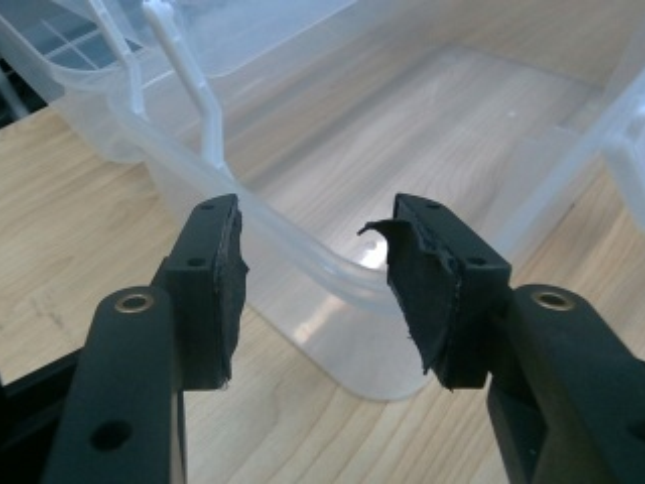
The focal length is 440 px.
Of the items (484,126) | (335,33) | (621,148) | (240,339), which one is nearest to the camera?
(621,148)

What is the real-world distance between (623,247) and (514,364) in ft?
0.730

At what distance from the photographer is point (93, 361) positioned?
0.196ft

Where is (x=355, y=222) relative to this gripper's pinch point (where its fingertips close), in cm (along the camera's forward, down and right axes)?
(16.1, -1.4, 1.9)

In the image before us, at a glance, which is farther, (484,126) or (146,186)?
(484,126)

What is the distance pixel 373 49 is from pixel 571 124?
17.8cm

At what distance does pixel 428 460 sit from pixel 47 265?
0.243 metres

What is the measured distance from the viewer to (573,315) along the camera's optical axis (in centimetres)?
7.4

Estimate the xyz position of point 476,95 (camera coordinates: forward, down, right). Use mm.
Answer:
(351, -114, 119)

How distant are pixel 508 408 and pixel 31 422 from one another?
0.251 ft

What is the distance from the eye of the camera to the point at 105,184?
307mm

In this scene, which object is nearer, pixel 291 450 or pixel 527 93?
pixel 291 450

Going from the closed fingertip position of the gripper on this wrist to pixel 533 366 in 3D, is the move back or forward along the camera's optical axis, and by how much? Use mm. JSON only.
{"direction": "back", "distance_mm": 44}

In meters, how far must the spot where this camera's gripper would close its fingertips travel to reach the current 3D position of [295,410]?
0.118

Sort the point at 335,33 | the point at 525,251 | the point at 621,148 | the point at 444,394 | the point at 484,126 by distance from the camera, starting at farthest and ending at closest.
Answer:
the point at 335,33 > the point at 484,126 > the point at 525,251 > the point at 444,394 > the point at 621,148

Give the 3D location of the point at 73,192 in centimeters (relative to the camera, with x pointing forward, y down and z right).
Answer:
(30.3, -3.6, -18.1)

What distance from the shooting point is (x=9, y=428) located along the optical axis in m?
0.059

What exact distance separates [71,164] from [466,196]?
0.290m

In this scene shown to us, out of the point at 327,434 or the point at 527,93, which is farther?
the point at 527,93

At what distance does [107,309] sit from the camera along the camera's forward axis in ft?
0.233

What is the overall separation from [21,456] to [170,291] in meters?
0.033

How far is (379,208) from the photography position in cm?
28.1

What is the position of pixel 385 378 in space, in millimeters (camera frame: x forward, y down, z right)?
(192, 59, 27)

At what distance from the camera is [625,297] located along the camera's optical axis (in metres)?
0.234

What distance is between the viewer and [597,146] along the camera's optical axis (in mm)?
159

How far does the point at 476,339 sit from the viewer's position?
0.086 metres

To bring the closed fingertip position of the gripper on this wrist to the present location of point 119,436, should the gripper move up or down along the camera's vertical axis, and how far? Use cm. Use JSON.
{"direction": "down", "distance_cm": 2.2}
